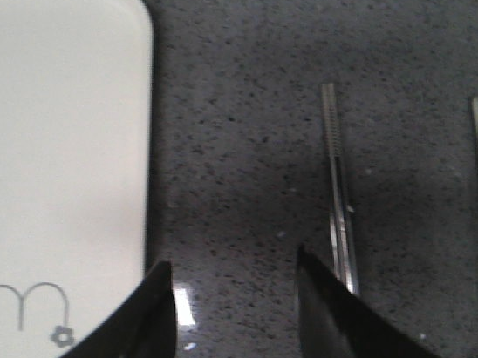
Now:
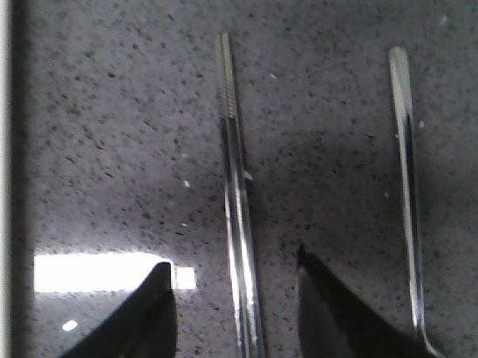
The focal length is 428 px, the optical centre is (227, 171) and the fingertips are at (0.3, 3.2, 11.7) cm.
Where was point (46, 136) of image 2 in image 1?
[173, 172]
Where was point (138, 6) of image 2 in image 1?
[255, 60]
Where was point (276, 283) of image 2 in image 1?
[376, 307]
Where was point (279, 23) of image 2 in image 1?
[376, 74]
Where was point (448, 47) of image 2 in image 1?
out of view
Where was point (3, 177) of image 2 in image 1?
[139, 208]
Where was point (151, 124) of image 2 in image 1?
[264, 162]
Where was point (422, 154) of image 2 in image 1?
out of view
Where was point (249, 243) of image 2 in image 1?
[354, 270]
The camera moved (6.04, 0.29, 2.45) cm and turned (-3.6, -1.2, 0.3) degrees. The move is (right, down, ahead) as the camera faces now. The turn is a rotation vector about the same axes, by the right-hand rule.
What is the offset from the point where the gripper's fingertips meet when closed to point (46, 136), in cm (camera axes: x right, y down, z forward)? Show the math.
Match in image 1: (173, 172)
Lens distortion: small
Corrected for the turn = (173, 172) rotated by (3.6, 1.2, -0.3) degrees = (182, 145)
Shift in x = 182 − 46 = 136 px
Pixels from centre = 182 − 227 = -45 px
Depth = (focal length × move right − pixels from centre × move ahead) / shift = (428 × 6.04 − (-45) × 2.45) / 136 = (2585.12 − (-110.25)) / 136 = 2695.37 / 136 = 19.8 cm
Right of the camera = (x − centre x) × depth / focal length = (46 − 227) × 19.8 / 428 = -8.4 cm
Down from the camera = (y − centre y) × depth / focal length = (136 − 171) × 19.8 / 428 = -1.6 cm
Offset = (right, down, depth) − fingertips = (-8.4, -1.6, 19.8) − (0.3, 3.2, 11.7) = (-8.7, -4.8, 8.1) cm
Between the fingers? no
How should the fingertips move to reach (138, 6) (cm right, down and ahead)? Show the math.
Match in image 1: (255, 60)
Lens distortion: small
Corrected for the turn = (255, 60) rotated by (3.6, 1.2, -0.3) degrees = (264, 30)
Shift in x = 264 − 138 = 126 px
Pixels from centre = 264 − 227 = 37 px
Depth = (focal length × move right − pixels from centre × move ahead) / shift = (428 × 6.04 − 37 × 2.45) / 126 = (2585.12 − 90.65) / 126 = 2494.47 / 126 = 19.8 cm
Right of the camera = (x − centre x) × depth / focal length = (138 − 227) × 19.8 / 428 = -4.1 cm
Down from the camera = (y − centre y) × depth / focal length = (6 − 171) × 19.8 / 428 = -7.6 cm
Offset = (right, down, depth) − fingertips = (-4.1, -7.6, 19.8) − (0.3, 3.2, 11.7) = (-4.4, -10.8, 8.1) cm
Between the fingers? no
